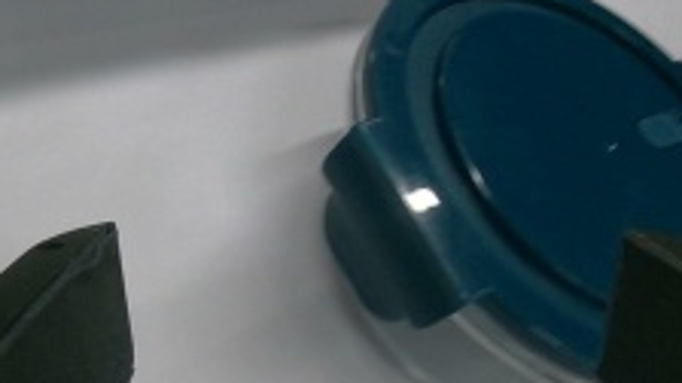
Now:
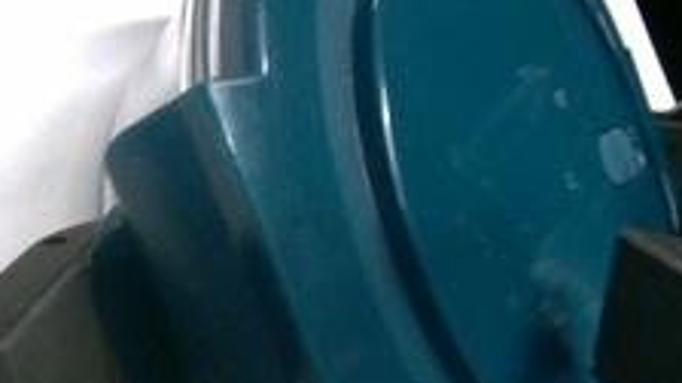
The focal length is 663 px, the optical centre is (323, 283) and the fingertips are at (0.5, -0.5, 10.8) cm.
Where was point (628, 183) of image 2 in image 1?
[677, 146]
